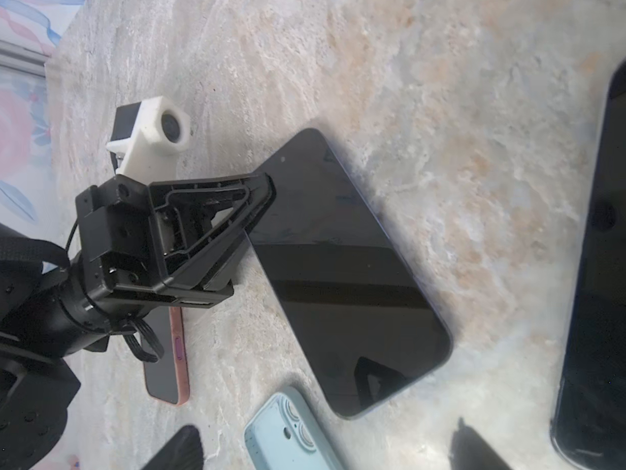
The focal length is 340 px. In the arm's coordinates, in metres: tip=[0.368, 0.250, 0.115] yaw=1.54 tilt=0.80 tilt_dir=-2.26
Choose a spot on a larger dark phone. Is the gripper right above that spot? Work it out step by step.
Larger dark phone: pixel (370, 331)
Going straight down, the gripper lands at: (442, 358)
Offset right in the image ≈ -0.036 m
Offset up in the image ≈ 0.009 m
Image right, in the arm's axes = (cos(yaw), sin(yaw)) = (cos(1.54), sin(1.54)) = (0.031, 1.000)
Image up, in the arm's axes = (-sin(yaw), cos(yaw)) = (-1.000, 0.031)
Move = offset right · image right + offset up · image up = -0.036 · (0.031, 1.000) + 0.009 · (-1.000, 0.031) = (-0.010, -0.036) m
Goal = tip + move = (0.368, 0.250) + (-0.010, -0.036) = (0.358, 0.214) m
Length of the move = √((-0.010)² + (-0.036)²) = 0.037 m
Lined up (within 0.02 m)? 0.037 ≥ 0.02, so no
